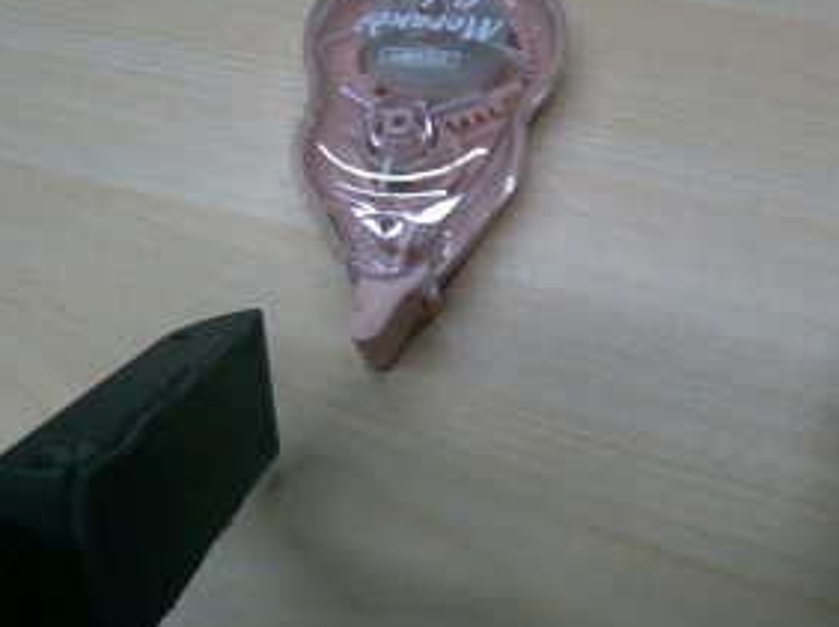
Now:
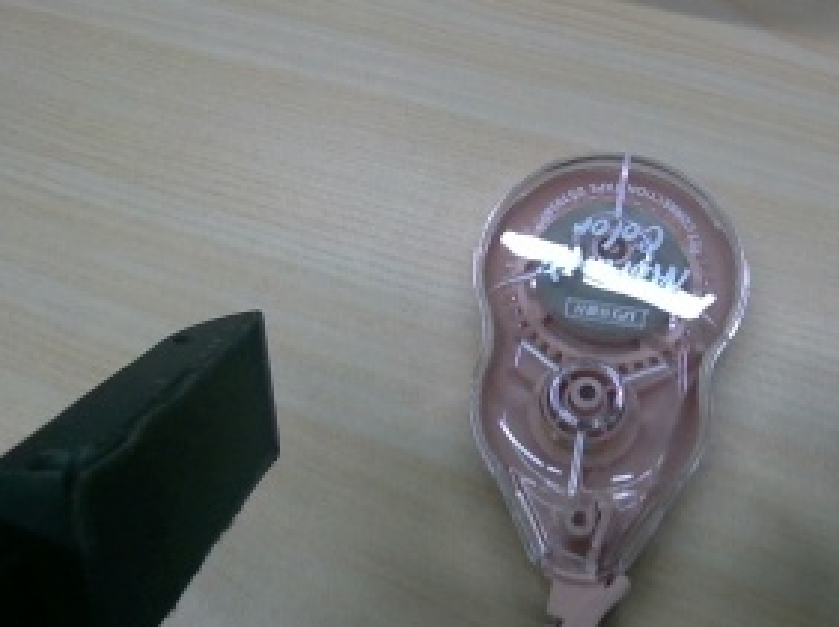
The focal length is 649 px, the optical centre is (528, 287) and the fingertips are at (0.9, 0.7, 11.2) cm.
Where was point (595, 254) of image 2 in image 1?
[414, 12]
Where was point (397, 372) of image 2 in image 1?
[237, 153]
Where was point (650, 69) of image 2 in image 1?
out of view
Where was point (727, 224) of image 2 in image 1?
out of view
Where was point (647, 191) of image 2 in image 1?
out of view
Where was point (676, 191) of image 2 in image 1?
out of view
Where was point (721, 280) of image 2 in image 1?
[537, 32]
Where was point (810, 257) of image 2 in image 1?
[640, 34]
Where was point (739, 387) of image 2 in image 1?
[562, 140]
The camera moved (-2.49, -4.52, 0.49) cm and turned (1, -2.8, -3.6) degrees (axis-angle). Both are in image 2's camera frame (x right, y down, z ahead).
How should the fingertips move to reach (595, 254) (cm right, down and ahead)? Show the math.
In image 1: (414, 12)
Lens distortion: small
With the camera's turn undone = (414, 12) rotated by (-1, 2.8, 3.6) degrees = (464, 22)
Shift in y = 22 - 254 = -232 px
Pixels from centre = 22 - 287 = -265 px
Depth = (focal length * move down - pixels from centre * move ahead) / shift = (649 * (-4.52) - (-265) * 0.49) / (-232) = (-2933.48 - (-129.85)) / (-232) = -2803.63 / (-232) = 12.1 cm
Right of the camera = (x - centre x) * depth / focal length = (595 - 528) * 12.1 / 649 = 1.2 cm
Down from the camera = (y - centre y) * depth / focal length = (254 - 287) * 12.1 / 649 = -0.6 cm
From the fingertips = (right, down, depth) - fingertips = (1.2, -0.6, 12.1) - (0.9, 0.7, 11.2) = (0.3, -1.3, 0.9) cm
Between the fingers? maybe
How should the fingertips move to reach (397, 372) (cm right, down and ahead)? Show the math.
In image 1: (237, 153)
Lens distortion: small
With the camera's turn undone = (237, 153) rotated by (-1, 2.8, 3.6) degrees = (284, 151)
Shift in y = 151 - 372 = -221 px
Pixels from centre = 151 - 287 = -136 px
Depth = (focal length * move down - pixels from centre * move ahead) / shift = (649 * (-4.52) - (-136) * 0.49) / (-221) = (-2933.48 - (-66.64)) / (-221) = -2866.84 / (-221) = 13.0 cm
Right of the camera = (x - centre x) * depth / focal length = (397 - 528) * 13.0 / 649 = -2.6 cm
Down from the camera = (y - centre y) * depth / focal length = (372 - 287) * 13.0 / 649 = 1.7 cm
From the fingertips = (right, down, depth) - fingertips = (-2.6, 1.7, 13.0) - (0.9, 0.7, 11.2) = (-3.5, 1.0, 1.8) cm
Between the fingers? maybe
